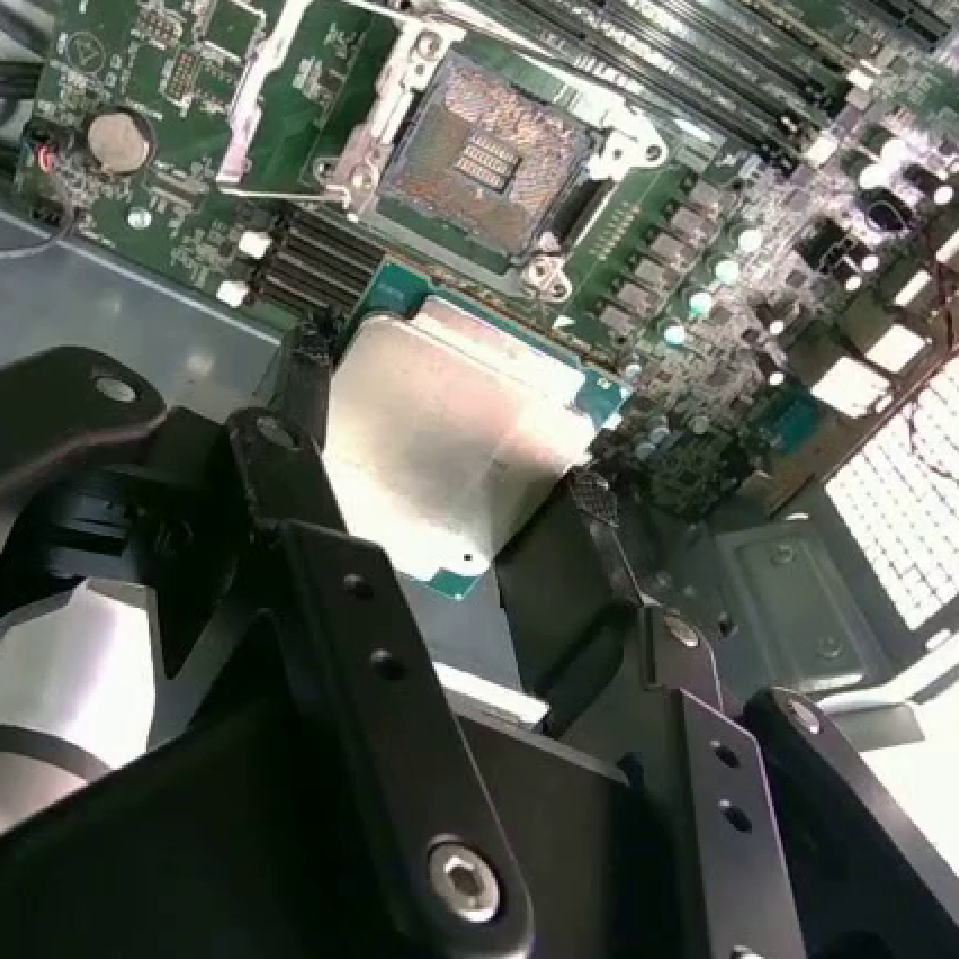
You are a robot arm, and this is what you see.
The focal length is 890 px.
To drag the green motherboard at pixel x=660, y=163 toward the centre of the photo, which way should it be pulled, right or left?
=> Left
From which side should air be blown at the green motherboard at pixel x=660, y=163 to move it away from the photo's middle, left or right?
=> Left
